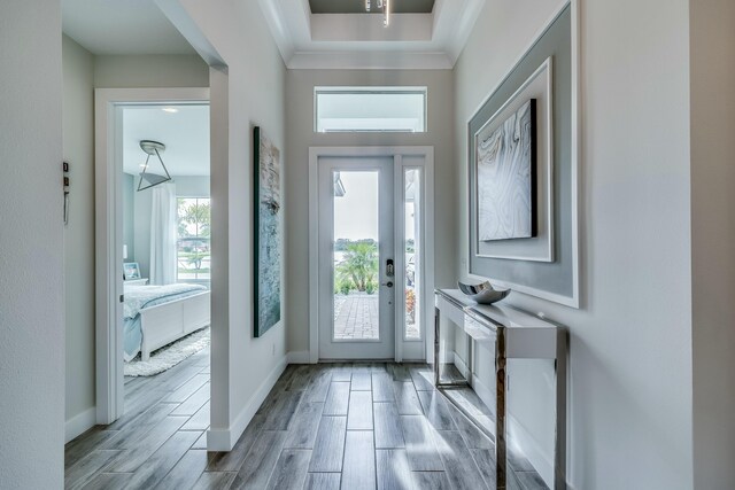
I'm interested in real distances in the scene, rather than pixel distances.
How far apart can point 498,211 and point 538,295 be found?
0.69m

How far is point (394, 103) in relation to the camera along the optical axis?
3.71m

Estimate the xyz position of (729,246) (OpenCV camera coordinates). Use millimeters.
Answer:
(1081, 3, 1007)

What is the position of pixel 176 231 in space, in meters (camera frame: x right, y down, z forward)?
(-4.21, -0.30, 7.43)

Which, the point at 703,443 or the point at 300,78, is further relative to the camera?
the point at 300,78

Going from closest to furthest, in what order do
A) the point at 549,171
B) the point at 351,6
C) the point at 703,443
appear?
the point at 703,443
the point at 549,171
the point at 351,6

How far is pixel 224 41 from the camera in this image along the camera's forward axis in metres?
2.03

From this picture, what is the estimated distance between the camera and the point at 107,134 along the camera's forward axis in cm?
243

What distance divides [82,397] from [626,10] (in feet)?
12.1

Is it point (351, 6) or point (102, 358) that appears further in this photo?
point (351, 6)

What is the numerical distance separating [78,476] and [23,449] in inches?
57.8

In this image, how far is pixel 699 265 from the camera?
1004mm

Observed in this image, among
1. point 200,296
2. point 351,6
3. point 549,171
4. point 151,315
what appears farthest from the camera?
point 200,296

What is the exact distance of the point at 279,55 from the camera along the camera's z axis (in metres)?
3.31

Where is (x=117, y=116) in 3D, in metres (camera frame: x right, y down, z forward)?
(-1.87, -0.96, 2.52)

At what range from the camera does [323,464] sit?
1.94 m

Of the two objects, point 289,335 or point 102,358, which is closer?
point 102,358

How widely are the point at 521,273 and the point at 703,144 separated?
112 centimetres

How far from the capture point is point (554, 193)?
65.7 inches

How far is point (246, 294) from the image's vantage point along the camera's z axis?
2.41 m

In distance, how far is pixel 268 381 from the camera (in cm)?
288

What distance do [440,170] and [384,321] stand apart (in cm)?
175

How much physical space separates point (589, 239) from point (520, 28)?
55.5 inches
